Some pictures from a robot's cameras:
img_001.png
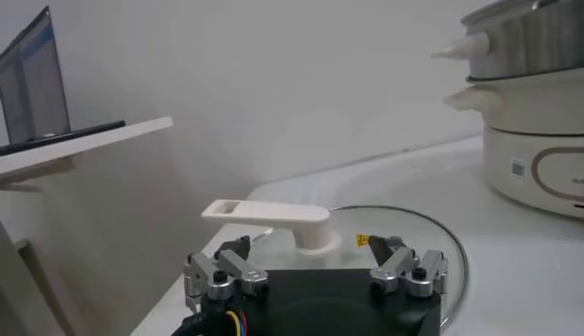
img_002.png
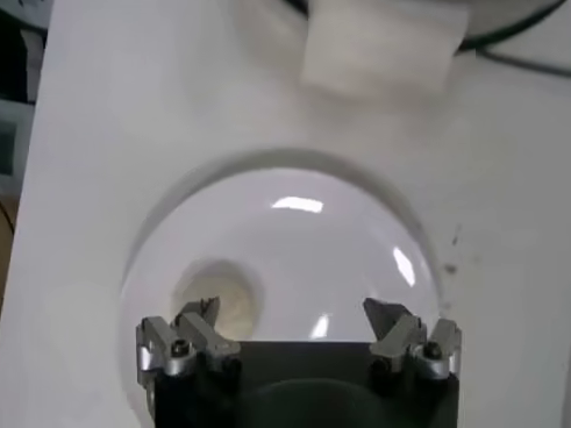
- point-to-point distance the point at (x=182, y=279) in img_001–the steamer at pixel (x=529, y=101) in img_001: 446mm
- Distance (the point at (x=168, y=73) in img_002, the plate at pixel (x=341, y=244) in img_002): 248mm
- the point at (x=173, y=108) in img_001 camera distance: 759mm
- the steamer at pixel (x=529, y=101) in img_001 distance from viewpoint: 276mm
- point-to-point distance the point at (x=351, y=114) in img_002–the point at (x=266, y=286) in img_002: 199mm
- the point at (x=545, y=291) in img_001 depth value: 226mm
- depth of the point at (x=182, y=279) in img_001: 405mm
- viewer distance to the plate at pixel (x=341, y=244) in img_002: 391mm
